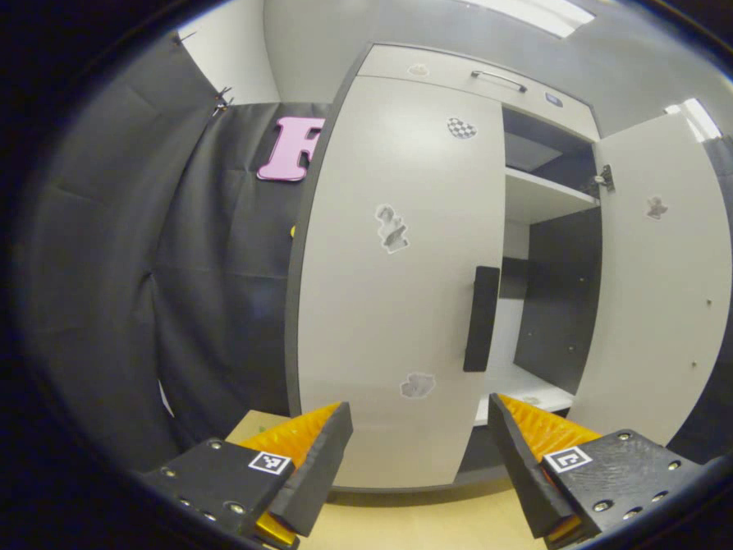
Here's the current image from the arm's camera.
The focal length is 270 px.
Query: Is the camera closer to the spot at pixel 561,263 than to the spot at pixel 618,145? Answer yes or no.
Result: No
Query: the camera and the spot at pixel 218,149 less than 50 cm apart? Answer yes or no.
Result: No
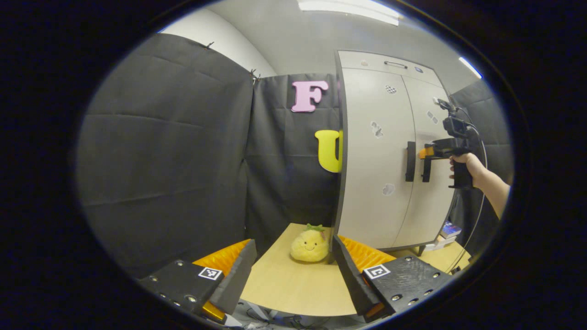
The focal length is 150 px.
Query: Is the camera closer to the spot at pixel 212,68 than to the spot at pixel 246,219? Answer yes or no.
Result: Yes
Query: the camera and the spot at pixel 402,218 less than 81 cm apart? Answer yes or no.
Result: Yes
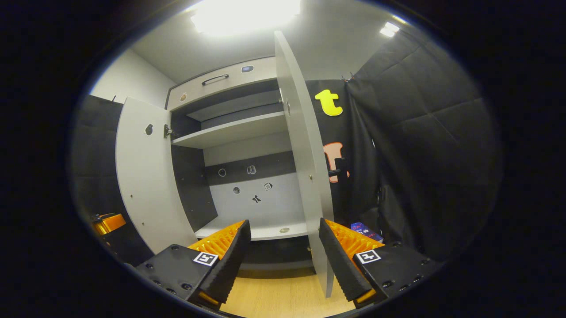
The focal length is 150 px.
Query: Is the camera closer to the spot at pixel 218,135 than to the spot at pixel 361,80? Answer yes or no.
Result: Yes
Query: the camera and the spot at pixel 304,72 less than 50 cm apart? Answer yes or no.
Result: No
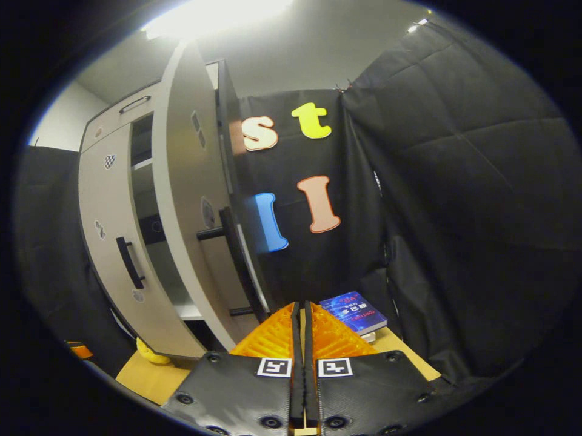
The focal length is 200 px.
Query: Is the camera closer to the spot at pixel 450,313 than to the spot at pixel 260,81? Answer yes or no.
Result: Yes
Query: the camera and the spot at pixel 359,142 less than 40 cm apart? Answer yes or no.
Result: No
